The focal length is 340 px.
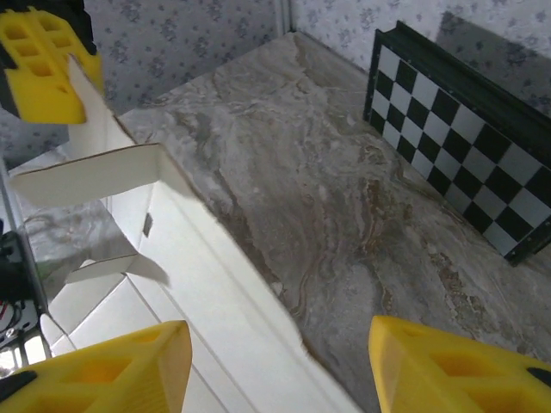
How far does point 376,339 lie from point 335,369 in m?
0.372

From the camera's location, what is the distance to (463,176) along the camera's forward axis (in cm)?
47.7

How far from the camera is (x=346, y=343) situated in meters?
0.433

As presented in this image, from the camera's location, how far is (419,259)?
1.591 ft

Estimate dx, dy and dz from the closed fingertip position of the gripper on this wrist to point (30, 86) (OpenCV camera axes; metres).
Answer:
(-0.133, -0.100, 0.085)

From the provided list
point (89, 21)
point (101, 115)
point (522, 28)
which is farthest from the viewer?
point (522, 28)

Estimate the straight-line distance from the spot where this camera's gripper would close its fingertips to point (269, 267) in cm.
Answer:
41.2

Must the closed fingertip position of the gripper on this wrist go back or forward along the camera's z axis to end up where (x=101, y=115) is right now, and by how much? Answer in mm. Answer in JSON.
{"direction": "forward", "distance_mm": 84}

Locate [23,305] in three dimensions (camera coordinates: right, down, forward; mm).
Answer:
(-378, 148, 497)

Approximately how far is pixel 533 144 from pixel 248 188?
39.9 centimetres

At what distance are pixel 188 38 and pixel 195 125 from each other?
0.759 feet

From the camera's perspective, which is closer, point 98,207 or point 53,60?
point 53,60

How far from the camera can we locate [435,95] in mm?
457

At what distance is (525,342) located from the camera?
412 millimetres

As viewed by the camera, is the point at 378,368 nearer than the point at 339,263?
Yes

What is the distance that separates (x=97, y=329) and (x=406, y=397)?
13.25 inches

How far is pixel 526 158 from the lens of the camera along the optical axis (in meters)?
0.375

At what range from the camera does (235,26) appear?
808mm

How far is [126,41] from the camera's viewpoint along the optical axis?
688 millimetres

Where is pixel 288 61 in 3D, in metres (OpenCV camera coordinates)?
(0.028, -0.336, 0.774)

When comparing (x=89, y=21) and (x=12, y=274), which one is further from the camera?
(x=12, y=274)

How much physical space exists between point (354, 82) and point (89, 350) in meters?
0.734

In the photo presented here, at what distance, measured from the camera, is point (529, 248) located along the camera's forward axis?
0.427 m

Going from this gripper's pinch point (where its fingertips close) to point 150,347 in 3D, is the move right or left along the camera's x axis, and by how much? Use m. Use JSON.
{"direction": "left", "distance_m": 0.029}

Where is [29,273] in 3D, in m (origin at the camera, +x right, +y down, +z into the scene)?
(-0.397, 0.107, 0.535)

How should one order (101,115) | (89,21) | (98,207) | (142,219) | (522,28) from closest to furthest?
(101,115) → (142,219) → (89,21) → (522,28) → (98,207)

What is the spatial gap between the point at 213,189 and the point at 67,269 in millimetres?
265
